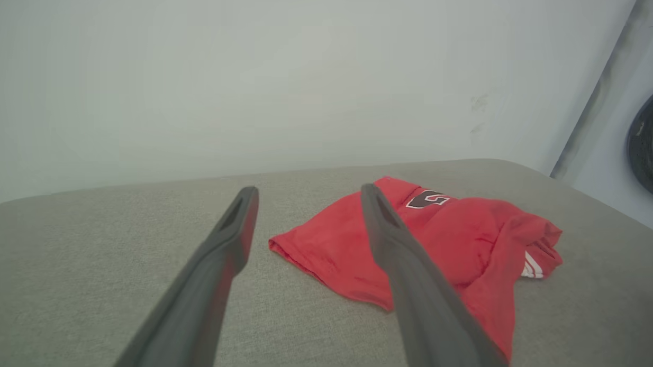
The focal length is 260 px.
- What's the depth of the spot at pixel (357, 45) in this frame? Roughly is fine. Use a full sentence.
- Seen from the camera, the spot at pixel (357, 45) lies at a depth of 59 cm.
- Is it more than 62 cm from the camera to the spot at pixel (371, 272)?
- No
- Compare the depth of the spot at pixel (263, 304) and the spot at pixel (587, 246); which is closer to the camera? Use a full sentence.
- Of the spot at pixel (263, 304) and the spot at pixel (587, 246), the camera is closer to the spot at pixel (263, 304).
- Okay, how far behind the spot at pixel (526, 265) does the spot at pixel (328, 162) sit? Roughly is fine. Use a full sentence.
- Taking the spot at pixel (526, 265) as the reference, the spot at pixel (328, 162) is farther away by 43 cm.
